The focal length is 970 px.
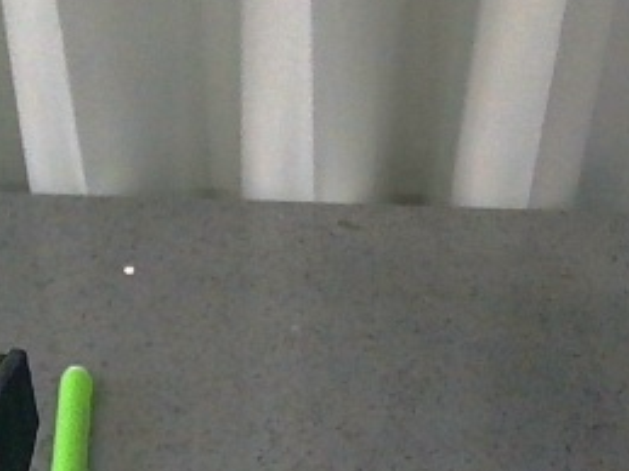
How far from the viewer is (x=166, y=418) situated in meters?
0.49

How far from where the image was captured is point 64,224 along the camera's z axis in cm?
62.9

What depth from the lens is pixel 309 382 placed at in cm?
51.1

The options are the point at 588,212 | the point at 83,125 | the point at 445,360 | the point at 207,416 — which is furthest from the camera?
the point at 588,212

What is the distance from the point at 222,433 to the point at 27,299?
157 mm

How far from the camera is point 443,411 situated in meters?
0.50

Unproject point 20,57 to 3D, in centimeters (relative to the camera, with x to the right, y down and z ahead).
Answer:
(-18.2, -11.1, 59.8)

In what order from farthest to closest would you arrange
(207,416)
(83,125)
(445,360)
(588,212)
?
(588,212) > (83,125) > (445,360) > (207,416)

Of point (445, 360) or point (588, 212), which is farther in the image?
point (588, 212)

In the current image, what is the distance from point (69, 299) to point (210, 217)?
0.12m

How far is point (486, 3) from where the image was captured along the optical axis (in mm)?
593

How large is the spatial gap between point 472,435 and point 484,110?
23.5 cm

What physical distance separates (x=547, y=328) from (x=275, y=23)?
0.796 ft

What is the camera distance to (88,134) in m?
0.62

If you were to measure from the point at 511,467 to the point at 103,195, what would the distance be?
0.34 metres

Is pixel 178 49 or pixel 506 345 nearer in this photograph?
pixel 506 345

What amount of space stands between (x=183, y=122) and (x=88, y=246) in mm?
122

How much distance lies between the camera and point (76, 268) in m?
0.59

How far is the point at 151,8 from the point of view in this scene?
613mm

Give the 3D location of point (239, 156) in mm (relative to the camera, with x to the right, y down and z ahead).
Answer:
(-53, -56, 680)

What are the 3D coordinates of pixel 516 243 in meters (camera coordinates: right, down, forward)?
(0.131, 0.005, 0.628)

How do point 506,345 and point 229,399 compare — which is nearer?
point 229,399

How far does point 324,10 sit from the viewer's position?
1.875 feet
